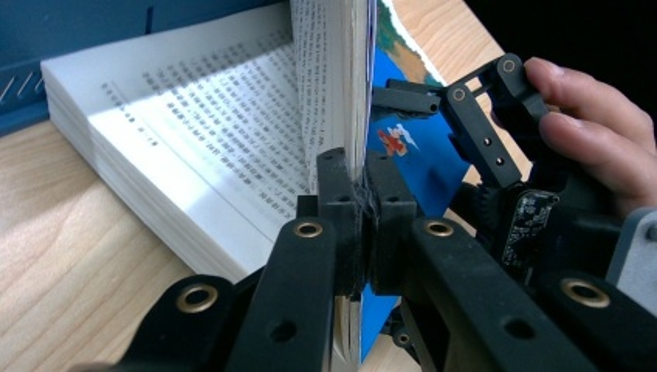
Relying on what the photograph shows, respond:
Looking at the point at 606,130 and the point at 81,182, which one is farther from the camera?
the point at 81,182

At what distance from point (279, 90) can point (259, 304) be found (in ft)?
0.518

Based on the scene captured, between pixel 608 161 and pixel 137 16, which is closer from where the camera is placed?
pixel 608 161

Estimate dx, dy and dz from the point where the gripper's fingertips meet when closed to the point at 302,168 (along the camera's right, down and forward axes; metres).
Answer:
(-0.018, -0.005, 0.073)

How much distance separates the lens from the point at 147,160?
14.2cm

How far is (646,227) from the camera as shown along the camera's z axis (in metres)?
0.099

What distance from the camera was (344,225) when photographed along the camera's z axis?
3.22 inches

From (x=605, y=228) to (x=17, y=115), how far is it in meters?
0.237

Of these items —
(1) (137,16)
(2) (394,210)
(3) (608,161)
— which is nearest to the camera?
(2) (394,210)

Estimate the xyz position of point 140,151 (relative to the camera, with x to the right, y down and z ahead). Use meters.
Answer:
(-0.080, -0.015, 0.142)

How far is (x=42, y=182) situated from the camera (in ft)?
0.480

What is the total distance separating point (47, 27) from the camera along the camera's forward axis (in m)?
0.125

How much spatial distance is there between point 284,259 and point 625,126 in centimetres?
16.3

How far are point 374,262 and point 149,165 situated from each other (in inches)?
4.20

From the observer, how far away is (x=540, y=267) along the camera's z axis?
0.140m

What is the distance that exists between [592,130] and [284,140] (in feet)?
0.449

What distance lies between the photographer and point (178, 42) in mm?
172

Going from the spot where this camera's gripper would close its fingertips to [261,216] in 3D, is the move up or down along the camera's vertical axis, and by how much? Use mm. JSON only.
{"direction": "down", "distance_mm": 19}

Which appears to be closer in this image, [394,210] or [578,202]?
[394,210]

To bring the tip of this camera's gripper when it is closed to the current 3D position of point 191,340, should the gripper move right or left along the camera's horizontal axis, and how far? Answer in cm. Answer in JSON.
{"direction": "left", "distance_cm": 2.5}

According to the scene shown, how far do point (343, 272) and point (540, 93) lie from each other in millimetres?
116

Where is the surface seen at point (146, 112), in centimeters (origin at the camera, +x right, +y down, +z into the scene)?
(-8.2, -3.3, 15.0)

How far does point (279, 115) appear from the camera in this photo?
0.612 feet

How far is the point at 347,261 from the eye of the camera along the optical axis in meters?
0.084

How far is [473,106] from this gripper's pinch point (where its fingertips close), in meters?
0.068

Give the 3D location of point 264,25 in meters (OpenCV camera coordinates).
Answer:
(-0.040, -0.099, 0.207)

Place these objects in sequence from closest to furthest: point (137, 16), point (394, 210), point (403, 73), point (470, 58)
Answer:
point (394, 210)
point (137, 16)
point (403, 73)
point (470, 58)
